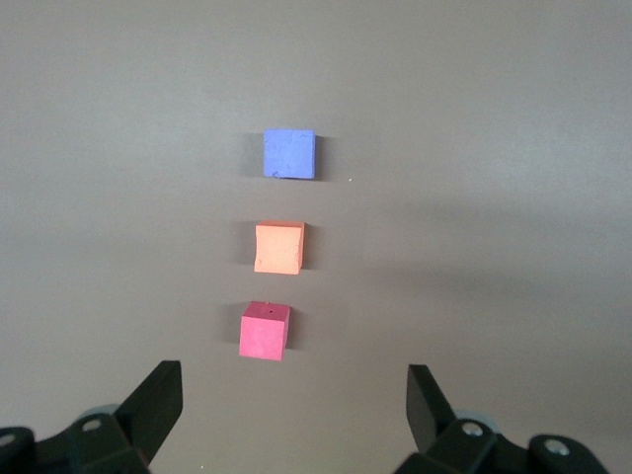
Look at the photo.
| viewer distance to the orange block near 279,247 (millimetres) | 497 |
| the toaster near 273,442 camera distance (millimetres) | Toaster not found. |
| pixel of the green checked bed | Not found. |
